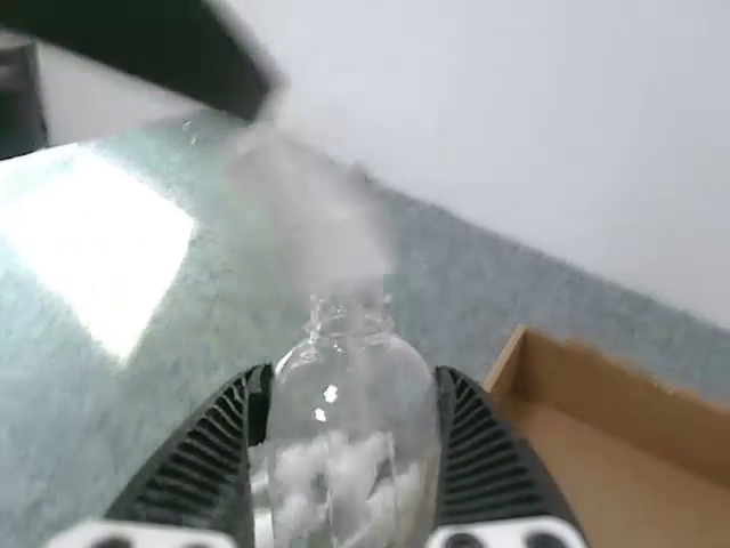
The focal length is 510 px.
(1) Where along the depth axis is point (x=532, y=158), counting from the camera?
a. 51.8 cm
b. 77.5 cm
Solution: a.
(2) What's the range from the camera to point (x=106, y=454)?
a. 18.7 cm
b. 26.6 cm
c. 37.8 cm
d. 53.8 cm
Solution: b.
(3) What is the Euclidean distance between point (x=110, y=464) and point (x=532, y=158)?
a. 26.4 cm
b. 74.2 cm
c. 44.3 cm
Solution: c.
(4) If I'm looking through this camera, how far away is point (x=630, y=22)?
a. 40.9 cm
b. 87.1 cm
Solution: a.
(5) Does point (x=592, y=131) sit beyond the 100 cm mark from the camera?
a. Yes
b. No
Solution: b.
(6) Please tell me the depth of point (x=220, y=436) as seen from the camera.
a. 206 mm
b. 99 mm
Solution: b.
